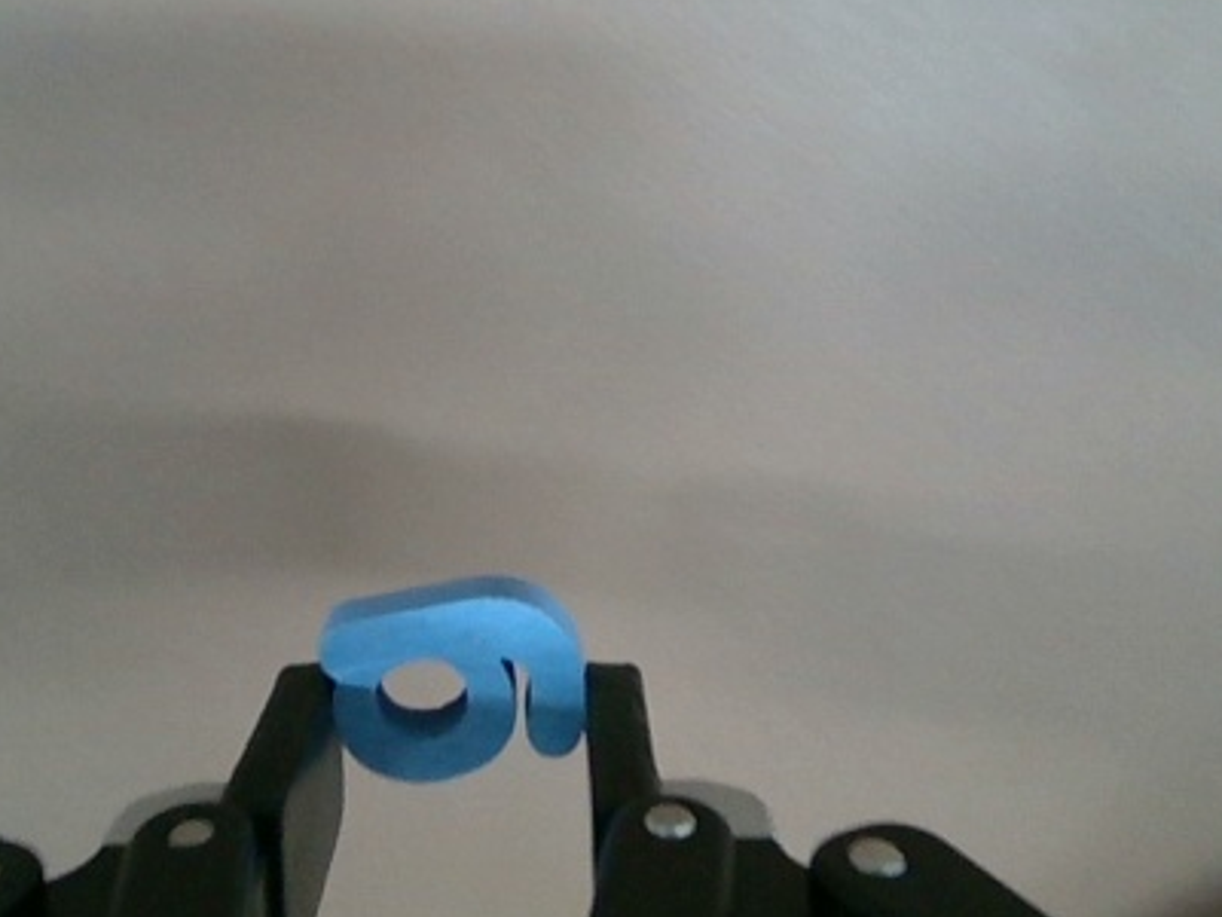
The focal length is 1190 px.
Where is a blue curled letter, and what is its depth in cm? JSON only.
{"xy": [484, 628], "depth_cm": 14.6}
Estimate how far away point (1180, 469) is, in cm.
23.6
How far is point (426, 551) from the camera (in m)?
0.24
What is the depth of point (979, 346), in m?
0.23
